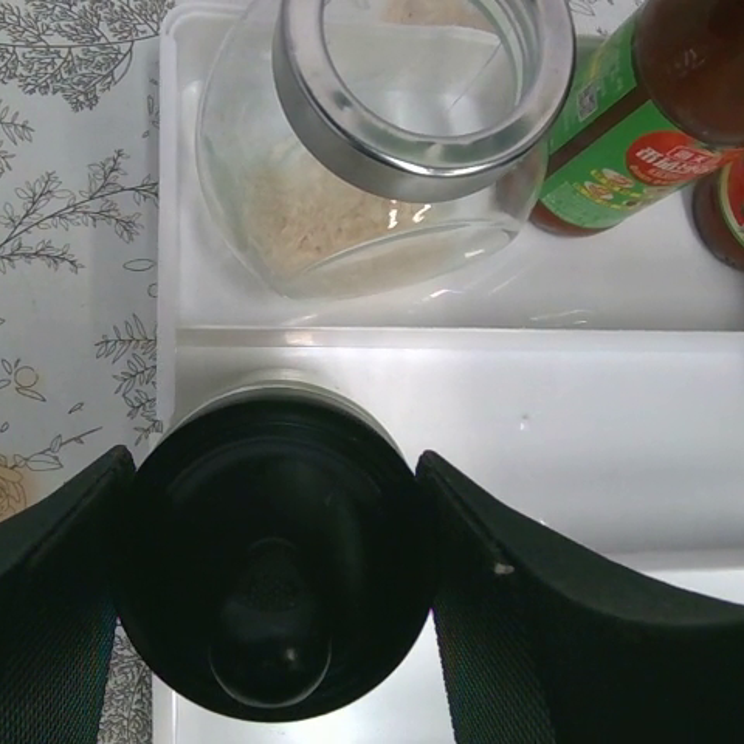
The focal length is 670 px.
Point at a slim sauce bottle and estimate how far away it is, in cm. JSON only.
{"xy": [712, 70], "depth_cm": 16.2}
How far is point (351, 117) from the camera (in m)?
0.14
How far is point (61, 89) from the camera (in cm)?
24.6
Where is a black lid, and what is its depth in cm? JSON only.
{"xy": [273, 564], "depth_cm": 11.1}
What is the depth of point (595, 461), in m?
0.25
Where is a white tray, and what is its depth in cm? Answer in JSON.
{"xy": [639, 383], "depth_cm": 26.0}
